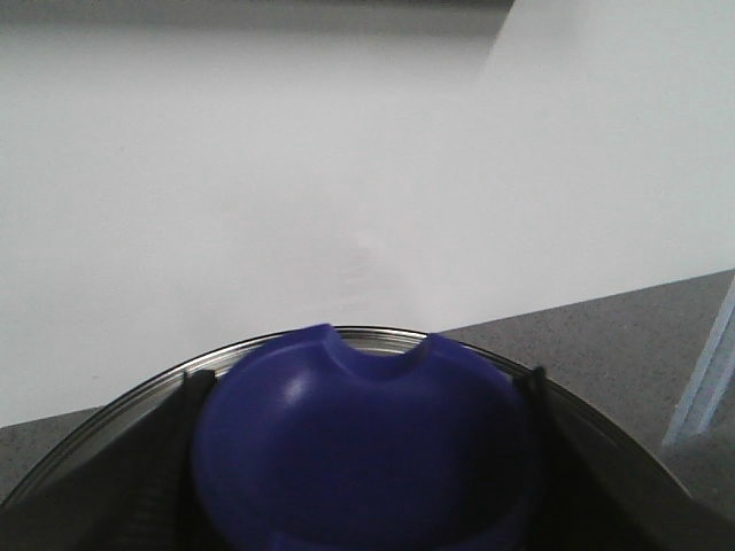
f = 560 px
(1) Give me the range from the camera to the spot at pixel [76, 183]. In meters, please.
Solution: In this image, the depth of the spot at pixel [76, 183] is roughly 0.333 meters.
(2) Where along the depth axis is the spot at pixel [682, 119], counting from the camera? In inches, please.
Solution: The distance between the lens and the spot at pixel [682, 119] is 20.6 inches.
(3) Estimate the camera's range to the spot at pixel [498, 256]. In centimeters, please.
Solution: The spot at pixel [498, 256] lies at roughly 50.0 centimeters from the camera.
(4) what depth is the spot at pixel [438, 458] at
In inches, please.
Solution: In camera coordinates, the spot at pixel [438, 458] has a depth of 3.8 inches.
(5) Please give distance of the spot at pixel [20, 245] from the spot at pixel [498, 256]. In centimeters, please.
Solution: From the spot at pixel [20, 245] to the spot at pixel [498, 256] it is 36.0 centimeters.
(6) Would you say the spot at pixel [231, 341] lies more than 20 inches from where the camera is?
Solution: No.
